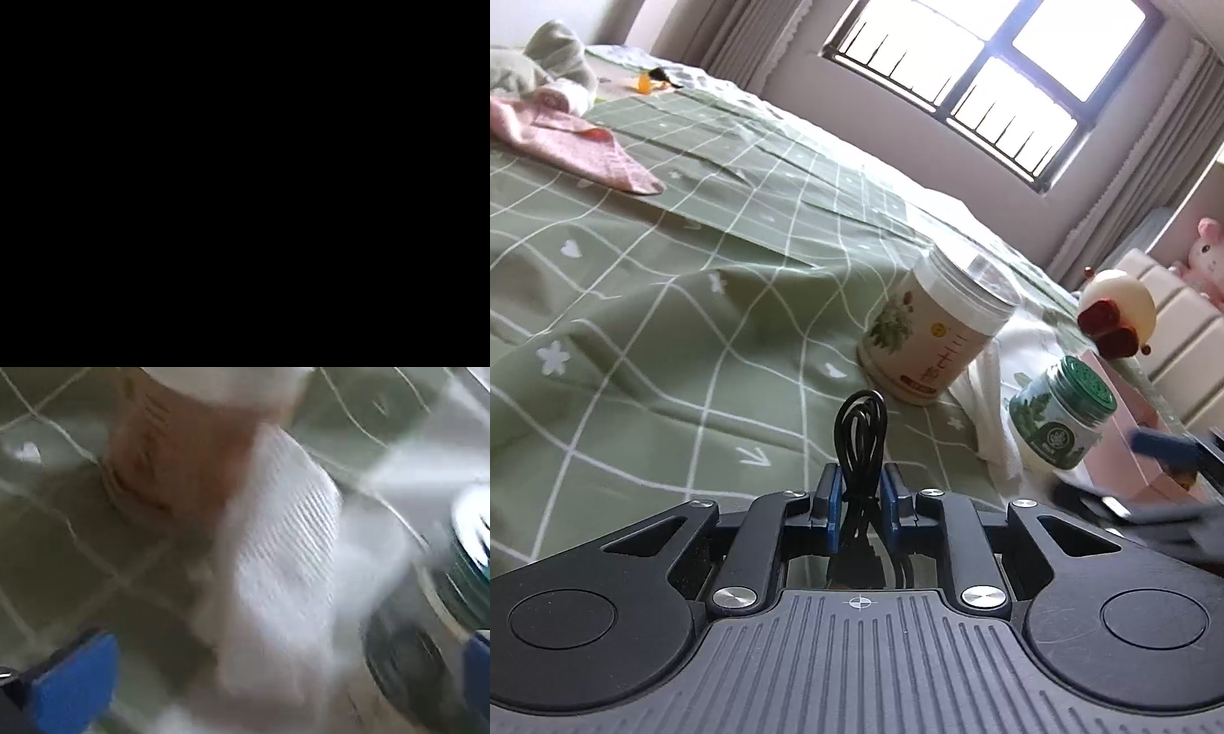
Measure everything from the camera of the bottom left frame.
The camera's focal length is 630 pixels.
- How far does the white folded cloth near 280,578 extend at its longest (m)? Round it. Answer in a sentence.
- Measured end to end, the white folded cloth near 280,578 is approximately 0.10 m.
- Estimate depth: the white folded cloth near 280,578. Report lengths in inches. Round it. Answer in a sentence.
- Seen from the camera, the white folded cloth near 280,578 lies at a depth of 9 in.
